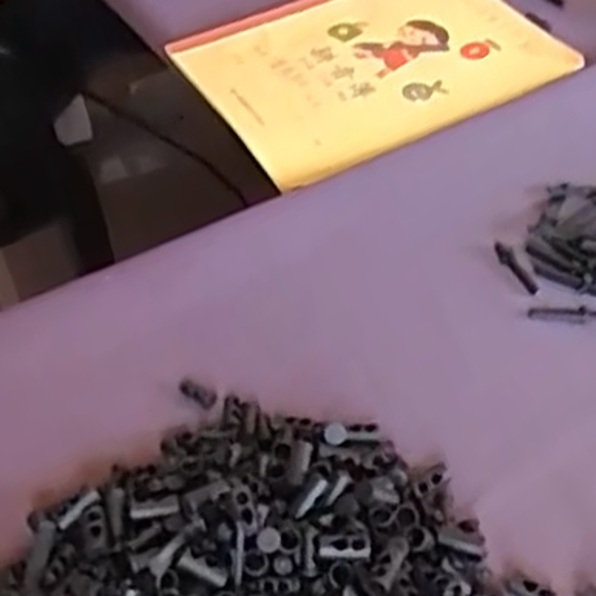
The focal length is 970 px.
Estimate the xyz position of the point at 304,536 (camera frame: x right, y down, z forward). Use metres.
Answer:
(0.003, 0.085, 0.345)

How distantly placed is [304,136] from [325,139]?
0.01 metres

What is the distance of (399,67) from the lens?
0.59m

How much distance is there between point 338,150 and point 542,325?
16.2 centimetres

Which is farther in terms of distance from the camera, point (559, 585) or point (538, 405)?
point (538, 405)

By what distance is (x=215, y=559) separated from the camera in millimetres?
346

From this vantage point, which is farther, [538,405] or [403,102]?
[403,102]

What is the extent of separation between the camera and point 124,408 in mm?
414

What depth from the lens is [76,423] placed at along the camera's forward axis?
16.04 inches

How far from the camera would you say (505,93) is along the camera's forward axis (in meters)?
0.58

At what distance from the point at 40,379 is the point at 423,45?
328 millimetres

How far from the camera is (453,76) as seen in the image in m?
0.59

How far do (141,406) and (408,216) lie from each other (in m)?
0.17

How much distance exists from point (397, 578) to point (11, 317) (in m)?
0.21

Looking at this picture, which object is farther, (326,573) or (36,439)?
(36,439)

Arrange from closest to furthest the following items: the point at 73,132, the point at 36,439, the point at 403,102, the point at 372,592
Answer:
1. the point at 372,592
2. the point at 36,439
3. the point at 403,102
4. the point at 73,132

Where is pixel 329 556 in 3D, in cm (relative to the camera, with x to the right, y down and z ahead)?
(1.1, 9.1, 34.0)

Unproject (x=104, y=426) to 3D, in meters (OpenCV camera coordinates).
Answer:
(-0.081, 0.054, 0.408)

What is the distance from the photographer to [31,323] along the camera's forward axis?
17.26 inches

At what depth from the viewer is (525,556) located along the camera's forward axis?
374 millimetres

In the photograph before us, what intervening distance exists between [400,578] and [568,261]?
20.3 centimetres

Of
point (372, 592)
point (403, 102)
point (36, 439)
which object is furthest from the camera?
point (403, 102)

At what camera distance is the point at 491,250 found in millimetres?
483
